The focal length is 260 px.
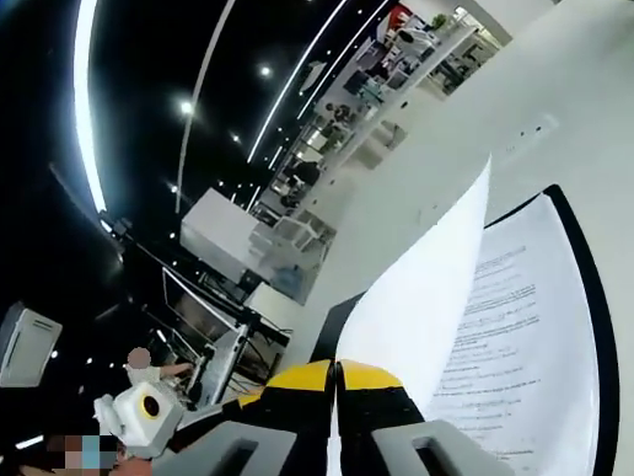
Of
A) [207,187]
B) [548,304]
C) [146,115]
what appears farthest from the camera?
[207,187]

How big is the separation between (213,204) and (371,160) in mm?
3166

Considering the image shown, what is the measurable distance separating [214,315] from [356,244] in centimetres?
40.2

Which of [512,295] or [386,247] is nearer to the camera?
[512,295]

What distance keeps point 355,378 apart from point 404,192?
0.56 metres

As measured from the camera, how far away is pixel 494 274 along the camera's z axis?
0.21 m

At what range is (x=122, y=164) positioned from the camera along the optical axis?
257.9 centimetres

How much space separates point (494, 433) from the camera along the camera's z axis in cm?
10.9

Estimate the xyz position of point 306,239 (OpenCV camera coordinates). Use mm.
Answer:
(-138, 16, 3438)

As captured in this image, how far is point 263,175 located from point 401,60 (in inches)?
140.39

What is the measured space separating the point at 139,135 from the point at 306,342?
337.6cm

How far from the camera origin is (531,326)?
0.14 m

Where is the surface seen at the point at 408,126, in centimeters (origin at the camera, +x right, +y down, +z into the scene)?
(80.8, -101.5, 208.1)

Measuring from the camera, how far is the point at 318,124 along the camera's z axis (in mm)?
5202

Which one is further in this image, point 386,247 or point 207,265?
point 207,265

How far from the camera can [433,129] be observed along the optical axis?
674mm

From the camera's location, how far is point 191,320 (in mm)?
741

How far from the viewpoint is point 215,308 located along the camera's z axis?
22.47 inches

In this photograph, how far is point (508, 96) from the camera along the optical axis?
369 millimetres

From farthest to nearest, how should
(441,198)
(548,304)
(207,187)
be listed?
(207,187)
(441,198)
(548,304)

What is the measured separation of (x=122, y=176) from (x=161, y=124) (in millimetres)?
862

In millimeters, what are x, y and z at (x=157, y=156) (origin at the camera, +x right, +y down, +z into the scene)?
(-2287, -1183, 3099)

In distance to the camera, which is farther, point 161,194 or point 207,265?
point 207,265
